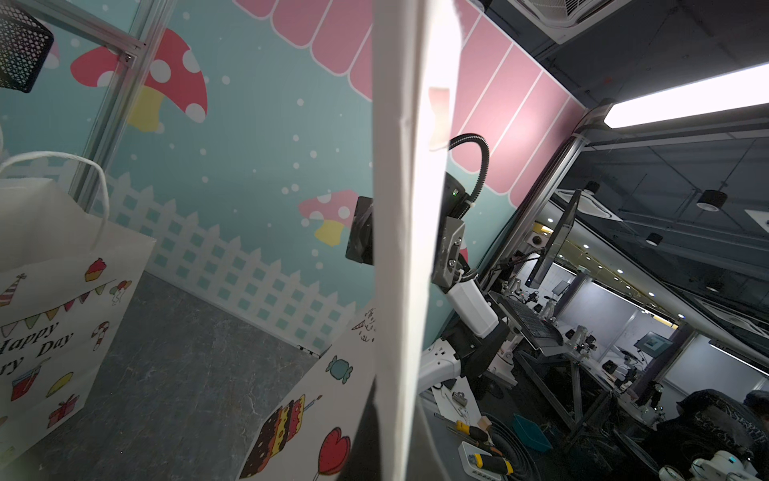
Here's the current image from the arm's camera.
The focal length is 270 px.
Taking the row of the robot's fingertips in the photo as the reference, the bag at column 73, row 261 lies above it.
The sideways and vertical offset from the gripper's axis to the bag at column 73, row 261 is 30.8 centimetres to the left and 5.3 centimetres down.
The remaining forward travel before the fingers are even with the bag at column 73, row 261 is 16.1 centimetres.
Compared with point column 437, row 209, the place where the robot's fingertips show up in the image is lower.
